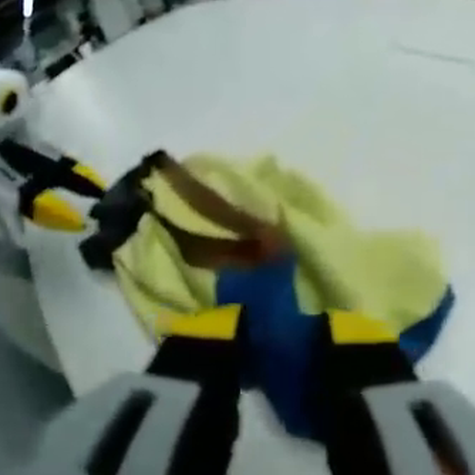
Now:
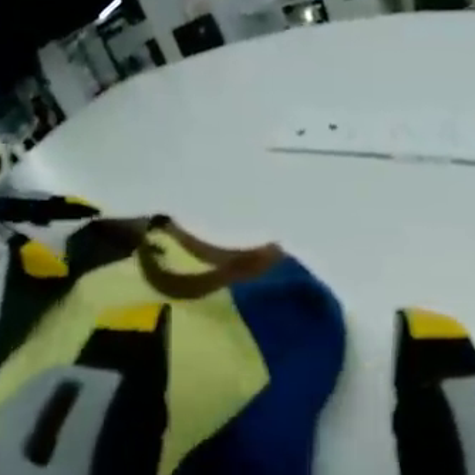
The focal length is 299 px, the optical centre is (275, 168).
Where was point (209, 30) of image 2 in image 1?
out of view
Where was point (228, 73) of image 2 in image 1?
[325, 5]
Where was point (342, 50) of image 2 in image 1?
[422, 8]
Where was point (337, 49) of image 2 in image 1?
[418, 6]
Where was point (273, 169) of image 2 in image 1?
[393, 58]
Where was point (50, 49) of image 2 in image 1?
out of view
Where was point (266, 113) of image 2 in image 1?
[375, 32]
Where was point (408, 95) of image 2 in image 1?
[473, 42]
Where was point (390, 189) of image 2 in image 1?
[466, 76]
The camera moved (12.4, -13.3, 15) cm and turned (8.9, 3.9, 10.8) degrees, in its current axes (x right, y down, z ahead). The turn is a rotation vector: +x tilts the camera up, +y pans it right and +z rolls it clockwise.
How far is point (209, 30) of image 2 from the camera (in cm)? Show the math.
Same point in image 1: out of view, so can't triangulate
Estimated depth ~ 240.0 cm
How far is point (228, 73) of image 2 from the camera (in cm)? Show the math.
Same point in image 1: (325, 5)
Lens distortion: too large to triangulate
Estimated depth ~ 69.4 cm
